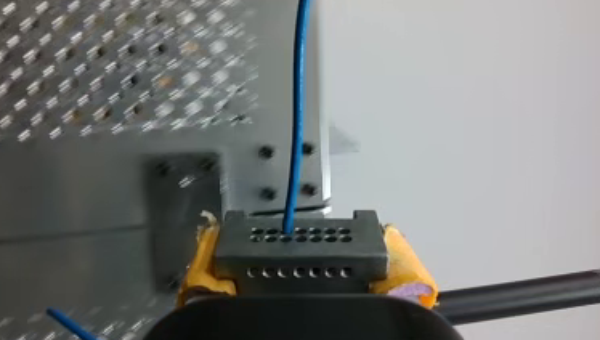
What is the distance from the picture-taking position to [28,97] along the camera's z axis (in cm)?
32.1

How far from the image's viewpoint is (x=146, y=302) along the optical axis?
0.346 meters

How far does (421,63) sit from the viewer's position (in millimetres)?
375

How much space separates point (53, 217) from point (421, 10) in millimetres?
304

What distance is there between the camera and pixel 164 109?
336 millimetres

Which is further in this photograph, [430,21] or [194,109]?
[430,21]

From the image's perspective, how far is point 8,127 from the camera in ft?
1.051

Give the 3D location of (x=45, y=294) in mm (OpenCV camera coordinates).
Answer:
(-177, 87, 334)

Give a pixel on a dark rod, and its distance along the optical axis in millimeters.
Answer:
(528, 289), 423 millimeters

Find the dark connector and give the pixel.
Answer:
[300, 244]

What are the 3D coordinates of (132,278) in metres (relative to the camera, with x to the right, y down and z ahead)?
(-0.120, 0.077, 0.343)

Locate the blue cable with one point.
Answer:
(297, 117)

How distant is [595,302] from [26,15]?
511 millimetres

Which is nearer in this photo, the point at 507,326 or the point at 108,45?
the point at 108,45

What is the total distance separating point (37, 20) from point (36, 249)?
0.154 metres

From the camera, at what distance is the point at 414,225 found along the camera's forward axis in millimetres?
403

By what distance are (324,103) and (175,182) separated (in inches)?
4.86

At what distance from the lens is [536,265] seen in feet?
1.393

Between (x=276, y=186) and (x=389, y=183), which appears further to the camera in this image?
(x=389, y=183)

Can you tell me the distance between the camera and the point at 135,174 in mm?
336
